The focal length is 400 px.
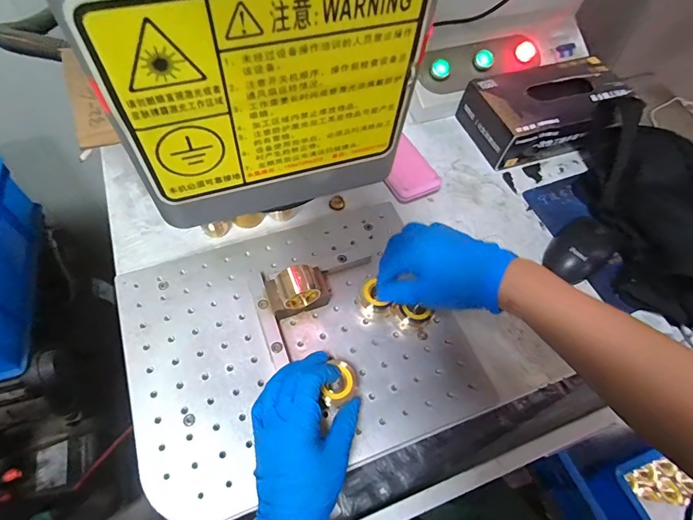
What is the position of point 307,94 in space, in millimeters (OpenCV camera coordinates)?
(-12, -50, 121)

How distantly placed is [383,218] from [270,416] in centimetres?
27.9

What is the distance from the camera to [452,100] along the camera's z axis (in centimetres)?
59.6

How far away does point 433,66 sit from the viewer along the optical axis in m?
0.59

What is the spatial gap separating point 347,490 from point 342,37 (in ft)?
1.38

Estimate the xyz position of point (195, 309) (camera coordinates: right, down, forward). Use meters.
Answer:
(-0.165, 0.053, 0.428)

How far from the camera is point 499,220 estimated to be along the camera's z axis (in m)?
0.54

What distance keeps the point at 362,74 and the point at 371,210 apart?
15.58 inches

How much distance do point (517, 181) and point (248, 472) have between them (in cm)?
49.5

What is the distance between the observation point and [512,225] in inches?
21.02

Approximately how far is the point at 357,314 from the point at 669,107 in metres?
0.84

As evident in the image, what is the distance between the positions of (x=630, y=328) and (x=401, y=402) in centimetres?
20.5

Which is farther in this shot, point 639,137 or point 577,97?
point 577,97

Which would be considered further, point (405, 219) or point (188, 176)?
point (405, 219)

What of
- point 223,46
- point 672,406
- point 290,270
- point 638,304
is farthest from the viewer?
point 638,304

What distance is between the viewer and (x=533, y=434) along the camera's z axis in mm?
466

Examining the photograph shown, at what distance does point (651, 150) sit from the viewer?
504 mm

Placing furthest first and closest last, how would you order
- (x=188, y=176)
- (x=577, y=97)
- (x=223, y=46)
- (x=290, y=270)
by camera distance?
(x=577, y=97), (x=290, y=270), (x=188, y=176), (x=223, y=46)

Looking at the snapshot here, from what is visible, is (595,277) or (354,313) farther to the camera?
(595,277)

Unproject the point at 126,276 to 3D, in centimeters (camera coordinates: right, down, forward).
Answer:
(-24.5, 1.9, 43.5)

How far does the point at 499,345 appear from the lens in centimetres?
44.0

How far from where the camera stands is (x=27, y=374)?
0.56 metres

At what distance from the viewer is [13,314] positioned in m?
0.58
